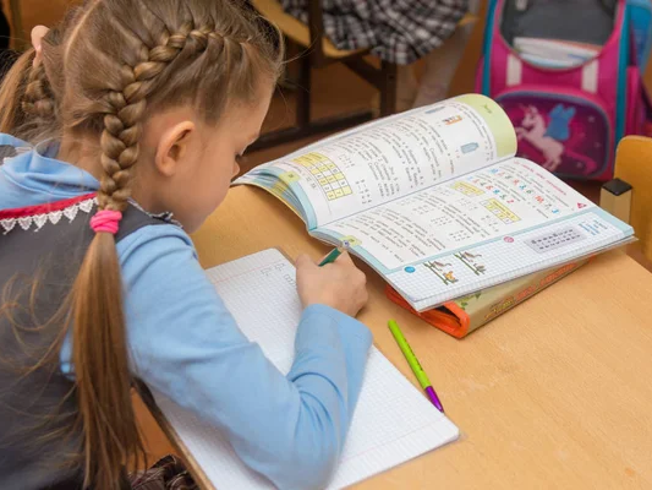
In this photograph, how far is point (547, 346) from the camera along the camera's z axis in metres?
0.91

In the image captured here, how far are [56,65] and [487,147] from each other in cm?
56

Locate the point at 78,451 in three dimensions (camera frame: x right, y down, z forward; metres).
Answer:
(-0.24, 0.20, 0.84)

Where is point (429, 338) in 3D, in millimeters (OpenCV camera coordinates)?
(111, 100, 927)

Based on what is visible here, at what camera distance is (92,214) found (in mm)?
783

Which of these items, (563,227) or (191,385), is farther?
(563,227)

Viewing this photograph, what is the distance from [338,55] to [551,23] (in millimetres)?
527

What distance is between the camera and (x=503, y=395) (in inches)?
33.5

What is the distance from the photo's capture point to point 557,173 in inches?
89.7

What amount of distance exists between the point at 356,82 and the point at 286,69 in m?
0.25

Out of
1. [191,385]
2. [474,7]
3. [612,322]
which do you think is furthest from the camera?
[474,7]

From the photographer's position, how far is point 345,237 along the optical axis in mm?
1017

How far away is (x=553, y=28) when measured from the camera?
213 centimetres

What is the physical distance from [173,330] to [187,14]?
0.29m

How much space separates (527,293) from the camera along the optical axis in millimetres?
974

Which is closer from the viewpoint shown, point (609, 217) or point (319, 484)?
point (319, 484)

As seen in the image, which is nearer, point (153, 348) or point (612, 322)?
point (153, 348)

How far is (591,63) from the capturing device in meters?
2.11

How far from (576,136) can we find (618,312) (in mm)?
1340

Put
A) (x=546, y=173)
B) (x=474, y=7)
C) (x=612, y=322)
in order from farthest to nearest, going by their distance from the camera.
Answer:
(x=474, y=7) > (x=546, y=173) > (x=612, y=322)

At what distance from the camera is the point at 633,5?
204 centimetres

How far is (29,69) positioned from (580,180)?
1709 mm

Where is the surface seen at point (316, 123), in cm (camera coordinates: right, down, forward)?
(-3, -37, 261)
